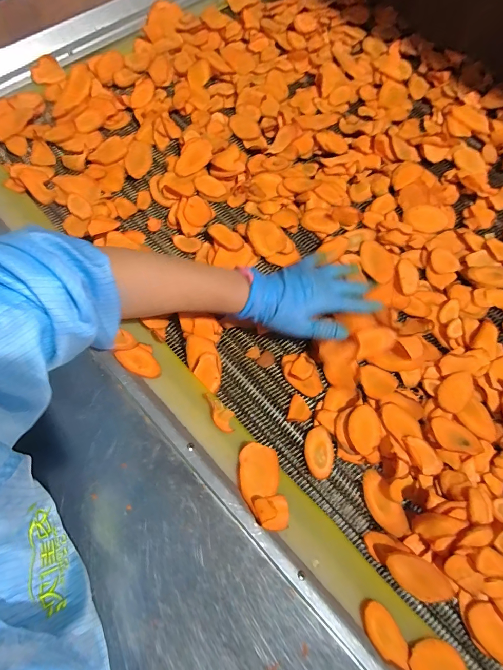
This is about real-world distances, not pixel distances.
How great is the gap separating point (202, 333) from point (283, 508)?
226 mm

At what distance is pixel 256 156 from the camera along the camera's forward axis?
55.0 cm

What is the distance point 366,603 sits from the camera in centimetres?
31.3

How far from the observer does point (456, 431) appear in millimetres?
399

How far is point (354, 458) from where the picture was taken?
0.40 meters

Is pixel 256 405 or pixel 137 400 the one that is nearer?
pixel 137 400

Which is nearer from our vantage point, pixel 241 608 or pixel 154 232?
pixel 241 608

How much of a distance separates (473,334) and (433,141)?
0.33 metres

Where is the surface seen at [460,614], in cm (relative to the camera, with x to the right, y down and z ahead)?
(22.7, 31.0, 35.2)

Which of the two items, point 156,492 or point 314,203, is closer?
point 156,492

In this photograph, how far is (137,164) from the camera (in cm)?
52.4

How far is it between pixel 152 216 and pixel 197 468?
37.3 cm

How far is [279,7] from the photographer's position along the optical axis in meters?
0.70

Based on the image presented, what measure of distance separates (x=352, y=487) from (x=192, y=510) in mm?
195

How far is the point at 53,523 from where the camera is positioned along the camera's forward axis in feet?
0.80

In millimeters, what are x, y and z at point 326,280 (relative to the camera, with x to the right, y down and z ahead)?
(90, -64, 416)

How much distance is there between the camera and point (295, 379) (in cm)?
42.1

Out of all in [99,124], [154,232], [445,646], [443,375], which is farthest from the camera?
[99,124]

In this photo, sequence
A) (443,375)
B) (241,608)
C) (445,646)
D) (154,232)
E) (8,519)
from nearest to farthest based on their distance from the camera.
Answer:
(8,519)
(241,608)
(445,646)
(443,375)
(154,232)

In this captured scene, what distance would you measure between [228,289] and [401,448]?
0.891ft

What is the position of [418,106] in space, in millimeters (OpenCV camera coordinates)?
(292, -401, 637)

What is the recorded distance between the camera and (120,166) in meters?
0.52

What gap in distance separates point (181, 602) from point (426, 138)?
719 millimetres
